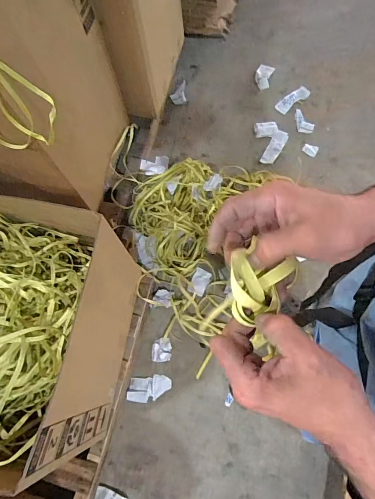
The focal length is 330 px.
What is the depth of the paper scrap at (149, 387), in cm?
127.8
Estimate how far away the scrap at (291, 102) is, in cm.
170.0
